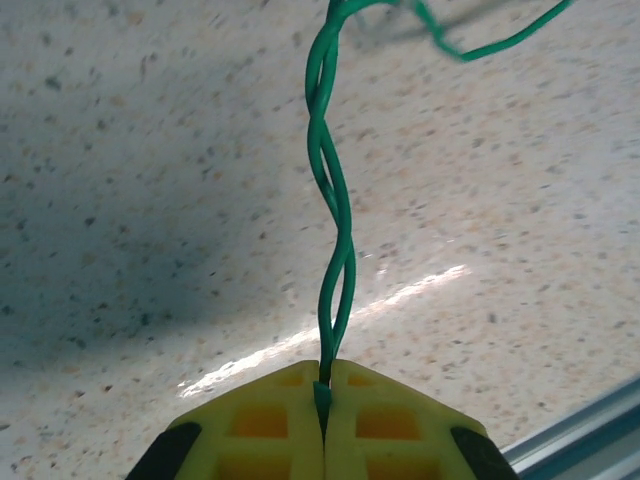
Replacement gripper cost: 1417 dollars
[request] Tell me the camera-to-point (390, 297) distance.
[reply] It's 148 mm away.
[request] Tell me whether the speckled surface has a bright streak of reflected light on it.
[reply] Yes, a bright streak of light is reflected on the surface.
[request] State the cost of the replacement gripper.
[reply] 1417 dollars
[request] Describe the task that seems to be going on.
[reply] The gripper seems to be holding or manipulating a twisted green wire.
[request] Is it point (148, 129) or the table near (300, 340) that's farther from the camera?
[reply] It's the table near (300, 340).
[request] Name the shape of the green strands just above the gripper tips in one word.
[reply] Twisted
